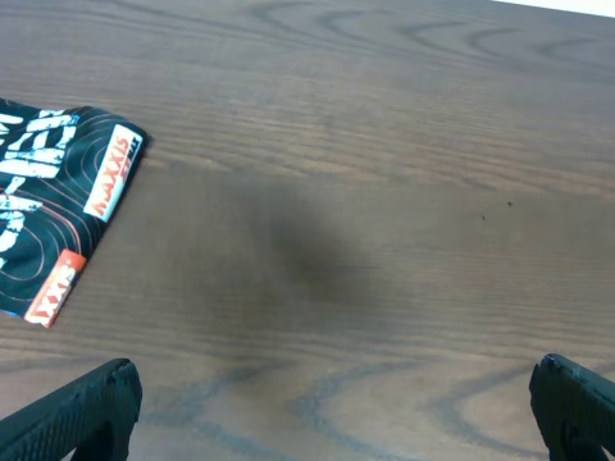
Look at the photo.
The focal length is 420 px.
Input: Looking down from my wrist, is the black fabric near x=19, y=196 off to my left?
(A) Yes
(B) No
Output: A
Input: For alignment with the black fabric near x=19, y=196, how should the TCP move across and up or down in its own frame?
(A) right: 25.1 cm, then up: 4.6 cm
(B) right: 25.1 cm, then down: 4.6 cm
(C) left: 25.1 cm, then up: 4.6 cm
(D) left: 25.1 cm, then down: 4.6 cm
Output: D
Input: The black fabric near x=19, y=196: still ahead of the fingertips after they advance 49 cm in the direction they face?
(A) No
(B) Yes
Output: A
